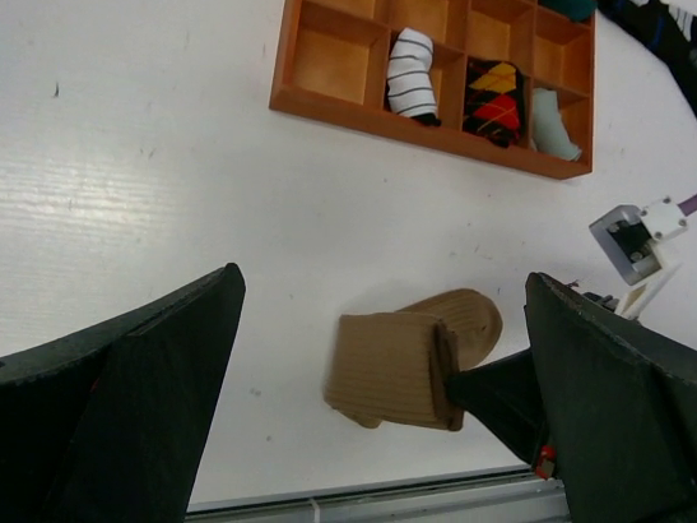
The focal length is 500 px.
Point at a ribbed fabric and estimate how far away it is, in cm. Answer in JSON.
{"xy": [394, 359], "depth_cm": 37.5}
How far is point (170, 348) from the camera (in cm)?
10.3
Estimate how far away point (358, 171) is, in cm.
47.9
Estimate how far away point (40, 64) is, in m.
0.374
